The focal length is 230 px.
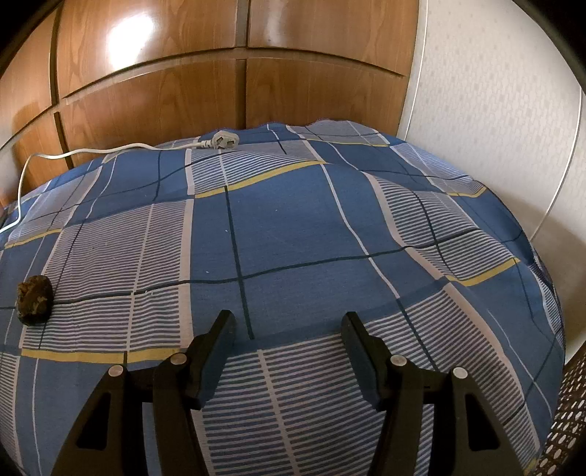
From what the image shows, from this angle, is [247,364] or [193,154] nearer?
[247,364]

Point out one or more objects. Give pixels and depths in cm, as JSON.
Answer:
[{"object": "bed", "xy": [293, 227], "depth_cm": 18.1}]

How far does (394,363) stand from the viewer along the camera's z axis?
0.231 ft

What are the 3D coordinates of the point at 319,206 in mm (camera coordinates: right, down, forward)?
(28, -44, 196)

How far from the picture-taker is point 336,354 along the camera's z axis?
0.110 meters

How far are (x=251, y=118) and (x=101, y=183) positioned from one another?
11.47 inches

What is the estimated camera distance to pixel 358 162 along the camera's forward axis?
29.0cm

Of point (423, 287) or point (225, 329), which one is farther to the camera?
point (423, 287)

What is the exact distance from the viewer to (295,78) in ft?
1.089

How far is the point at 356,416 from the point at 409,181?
298 mm

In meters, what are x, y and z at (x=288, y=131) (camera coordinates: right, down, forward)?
(0.001, -0.223, 0.363)

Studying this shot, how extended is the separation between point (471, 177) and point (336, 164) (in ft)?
1.112

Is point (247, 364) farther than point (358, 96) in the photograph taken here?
No

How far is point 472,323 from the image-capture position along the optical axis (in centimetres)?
10.3

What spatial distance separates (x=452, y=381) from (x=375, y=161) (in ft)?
1.053

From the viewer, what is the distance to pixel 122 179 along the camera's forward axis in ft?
0.748

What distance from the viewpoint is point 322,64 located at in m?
0.319

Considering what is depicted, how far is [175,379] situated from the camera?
0.202 ft
